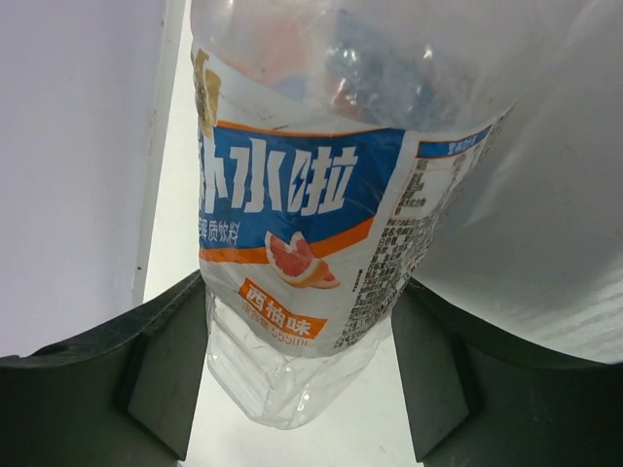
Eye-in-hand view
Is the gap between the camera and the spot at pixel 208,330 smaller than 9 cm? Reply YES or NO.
NO

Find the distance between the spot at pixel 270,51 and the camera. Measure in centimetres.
7.0 cm

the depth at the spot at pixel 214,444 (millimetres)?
463 mm

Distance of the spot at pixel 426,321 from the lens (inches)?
4.0 in

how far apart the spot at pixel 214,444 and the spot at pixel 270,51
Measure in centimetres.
50.2 cm

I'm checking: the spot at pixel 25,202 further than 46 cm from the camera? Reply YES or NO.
NO

